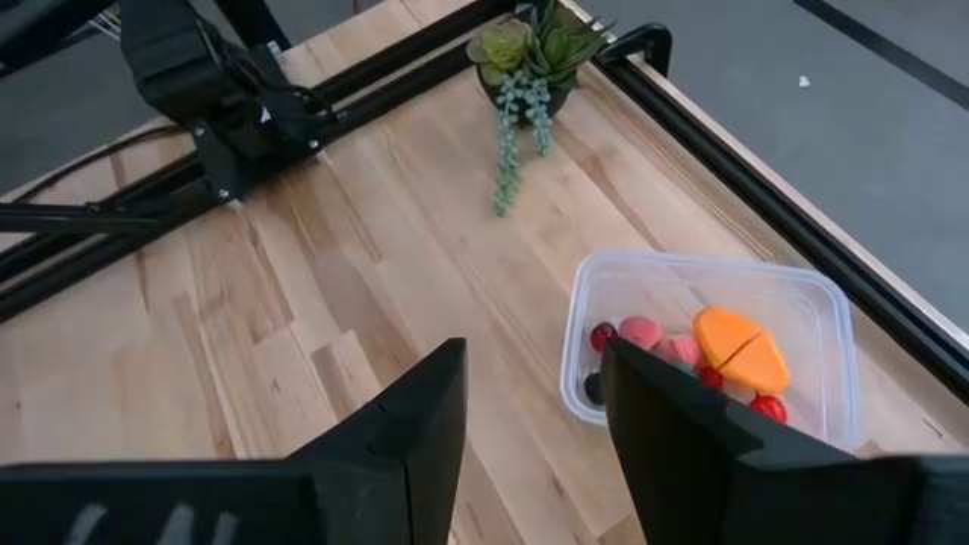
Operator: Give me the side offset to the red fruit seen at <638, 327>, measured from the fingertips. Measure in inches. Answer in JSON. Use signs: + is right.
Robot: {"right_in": 4.0}
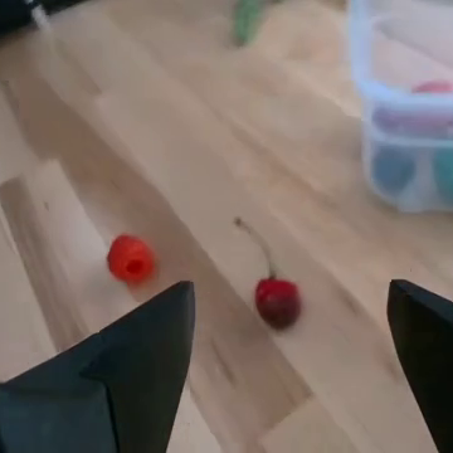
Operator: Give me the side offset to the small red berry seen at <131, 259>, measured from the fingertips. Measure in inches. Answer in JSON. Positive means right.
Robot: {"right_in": -2.9}
